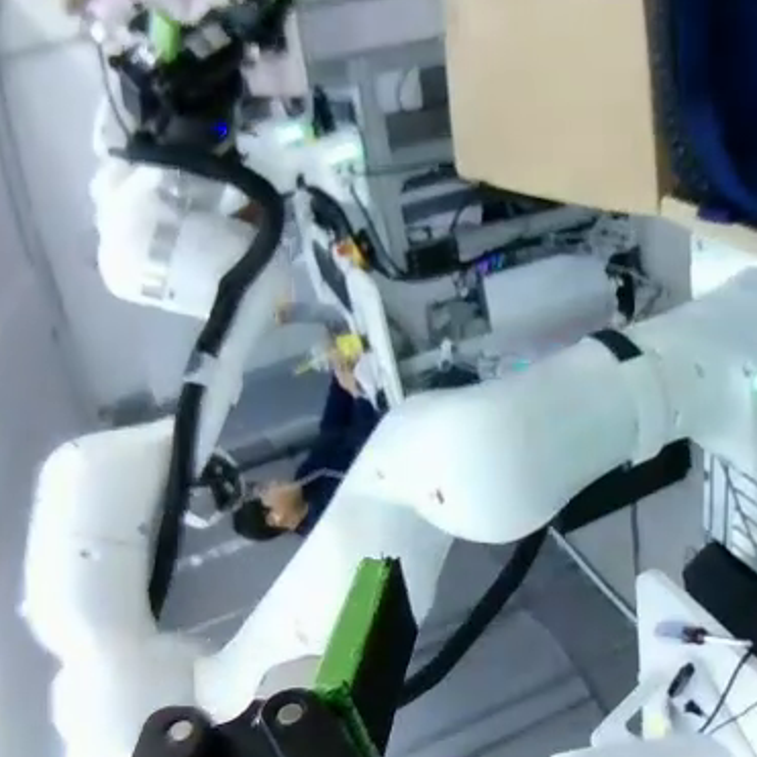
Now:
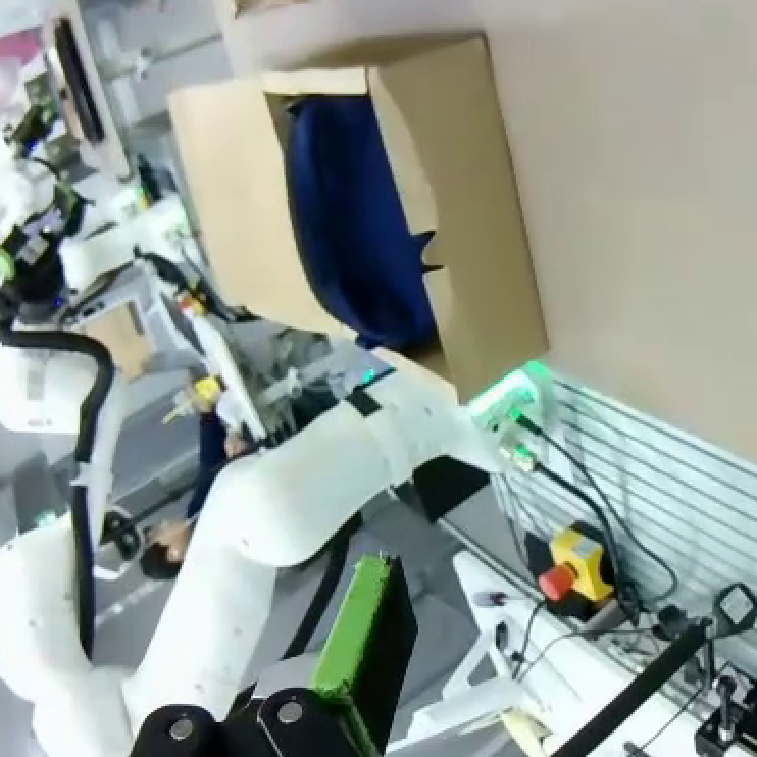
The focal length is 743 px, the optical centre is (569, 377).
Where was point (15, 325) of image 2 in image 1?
[159, 140]
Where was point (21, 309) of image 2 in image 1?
[171, 123]
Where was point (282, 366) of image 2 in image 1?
[435, 336]
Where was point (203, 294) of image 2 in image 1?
[365, 243]
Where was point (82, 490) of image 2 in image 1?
[197, 391]
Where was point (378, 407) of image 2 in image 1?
[638, 352]
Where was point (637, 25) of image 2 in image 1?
out of view
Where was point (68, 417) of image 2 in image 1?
[198, 296]
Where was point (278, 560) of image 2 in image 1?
[471, 531]
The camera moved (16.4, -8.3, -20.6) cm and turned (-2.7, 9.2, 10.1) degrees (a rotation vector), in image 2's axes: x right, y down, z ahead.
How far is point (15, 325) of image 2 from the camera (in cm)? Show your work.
Match in image 1: (159, 140)
Lens distortion: too large to triangulate
Depth by eye: about 64.2 cm
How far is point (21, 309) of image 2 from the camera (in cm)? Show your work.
Match in image 1: (171, 123)
Lens distortion: too large to triangulate
Depth by eye: about 63.3 cm
